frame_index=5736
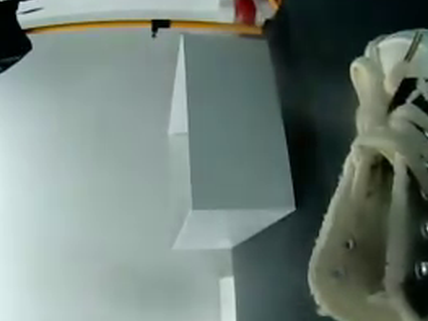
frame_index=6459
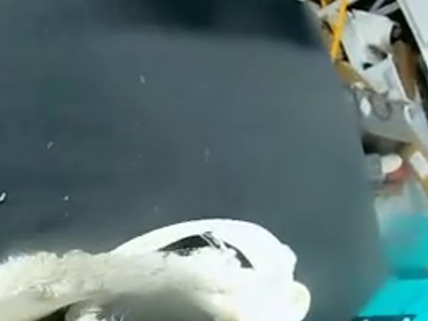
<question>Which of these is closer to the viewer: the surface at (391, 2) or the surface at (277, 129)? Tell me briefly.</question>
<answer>That would be the surface at (277, 129).</answer>
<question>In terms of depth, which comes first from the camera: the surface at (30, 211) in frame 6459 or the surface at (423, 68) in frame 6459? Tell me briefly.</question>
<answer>The surface at (30, 211) in frame 6459 is the nearer one.</answer>
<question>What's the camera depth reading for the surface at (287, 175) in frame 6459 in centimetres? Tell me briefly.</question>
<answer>The surface at (287, 175) in frame 6459 sits about 30 cm away.</answer>
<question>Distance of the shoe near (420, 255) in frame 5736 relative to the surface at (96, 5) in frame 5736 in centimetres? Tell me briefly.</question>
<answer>Approximately 246 cm.</answer>
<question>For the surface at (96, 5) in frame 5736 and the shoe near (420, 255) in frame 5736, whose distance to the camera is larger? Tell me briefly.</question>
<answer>The farther one is the surface at (96, 5) in frame 5736.</answer>
